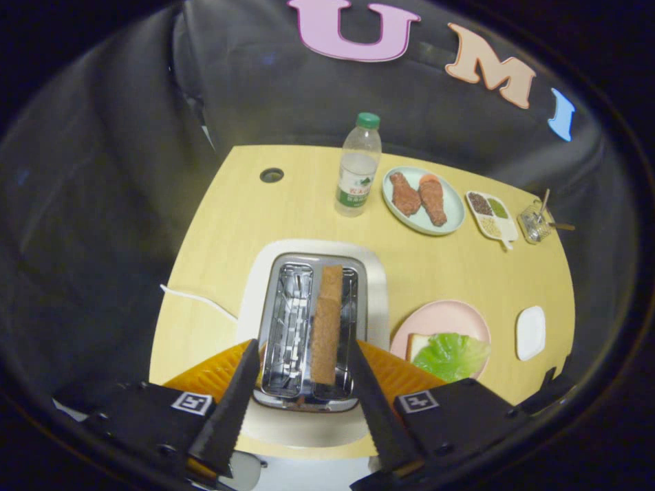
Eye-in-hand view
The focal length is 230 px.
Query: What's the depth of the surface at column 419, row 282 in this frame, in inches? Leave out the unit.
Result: 15.2
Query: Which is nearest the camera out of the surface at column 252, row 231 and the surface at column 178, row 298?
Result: surface at column 178, row 298
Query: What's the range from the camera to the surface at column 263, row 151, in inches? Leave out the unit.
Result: 23.3
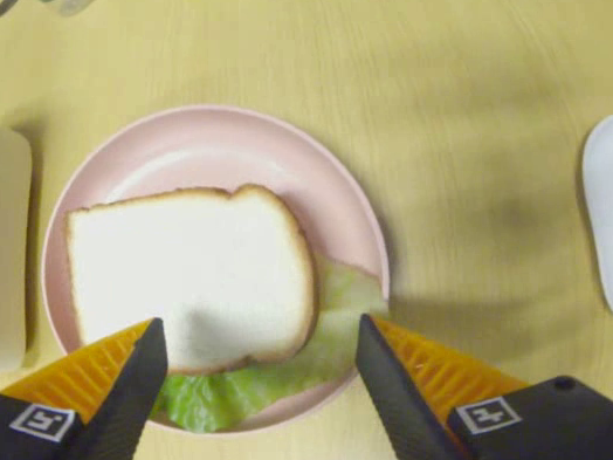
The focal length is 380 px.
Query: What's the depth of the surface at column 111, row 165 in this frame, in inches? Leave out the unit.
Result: 8.6
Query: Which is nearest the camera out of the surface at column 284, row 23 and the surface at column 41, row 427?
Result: surface at column 41, row 427
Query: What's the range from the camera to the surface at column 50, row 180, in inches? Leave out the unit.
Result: 10.2
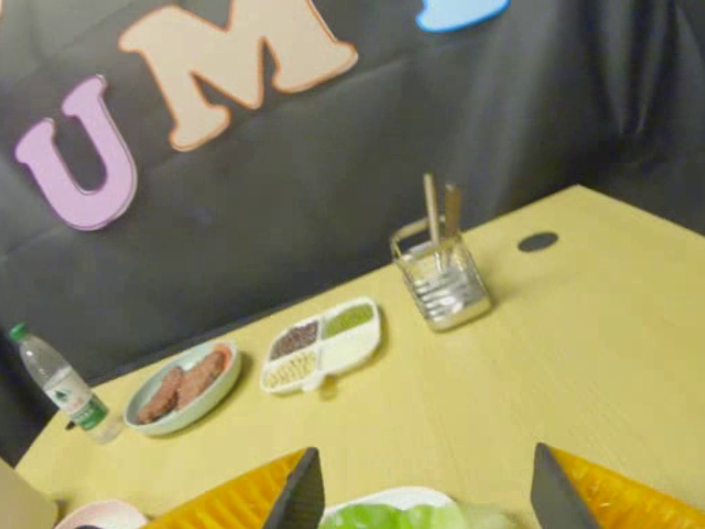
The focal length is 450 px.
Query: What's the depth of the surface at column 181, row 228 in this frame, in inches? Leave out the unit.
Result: 32.7
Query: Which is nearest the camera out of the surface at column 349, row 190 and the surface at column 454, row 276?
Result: surface at column 454, row 276
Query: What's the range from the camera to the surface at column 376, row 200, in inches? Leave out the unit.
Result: 30.9
